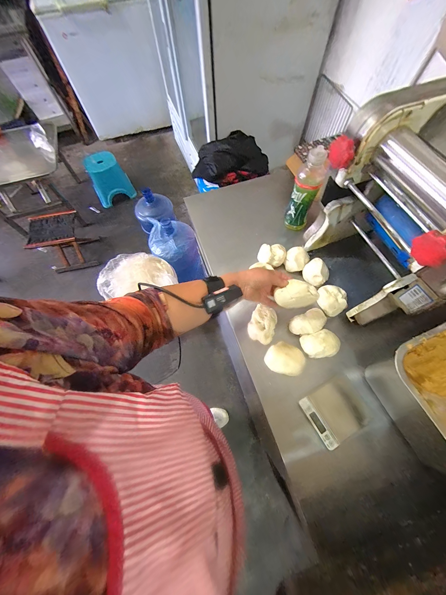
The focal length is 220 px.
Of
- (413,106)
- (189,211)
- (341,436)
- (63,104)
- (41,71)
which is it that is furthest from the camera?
(63,104)

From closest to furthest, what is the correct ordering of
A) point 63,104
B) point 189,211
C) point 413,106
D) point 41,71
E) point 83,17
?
point 413,106 < point 189,211 < point 83,17 < point 41,71 < point 63,104

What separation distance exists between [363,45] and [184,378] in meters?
1.704

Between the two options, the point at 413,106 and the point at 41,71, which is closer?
the point at 413,106

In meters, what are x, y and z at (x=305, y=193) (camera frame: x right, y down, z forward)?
(0.214, -0.268, 0.561)

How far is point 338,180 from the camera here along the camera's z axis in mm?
420

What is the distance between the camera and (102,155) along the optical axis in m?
1.588

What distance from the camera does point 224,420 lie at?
3.751 feet

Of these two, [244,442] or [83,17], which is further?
[83,17]

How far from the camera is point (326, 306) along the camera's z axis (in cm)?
54.9

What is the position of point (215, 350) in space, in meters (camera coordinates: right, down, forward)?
(-0.044, 0.322, 1.318)

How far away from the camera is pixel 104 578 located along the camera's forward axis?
0.144m

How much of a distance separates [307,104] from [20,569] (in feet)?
5.297

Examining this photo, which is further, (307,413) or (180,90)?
(180,90)

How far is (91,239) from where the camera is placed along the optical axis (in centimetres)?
160.1

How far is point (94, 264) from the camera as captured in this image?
1.571 metres

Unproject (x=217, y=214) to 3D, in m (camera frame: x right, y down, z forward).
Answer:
(-0.021, -0.315, 0.825)

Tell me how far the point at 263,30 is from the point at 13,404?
1.363m

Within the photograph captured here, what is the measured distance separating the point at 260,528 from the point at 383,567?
952 mm

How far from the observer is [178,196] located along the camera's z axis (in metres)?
2.178

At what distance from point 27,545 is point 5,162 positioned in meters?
2.503

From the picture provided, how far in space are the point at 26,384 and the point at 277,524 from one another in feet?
4.445

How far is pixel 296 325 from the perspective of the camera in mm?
530
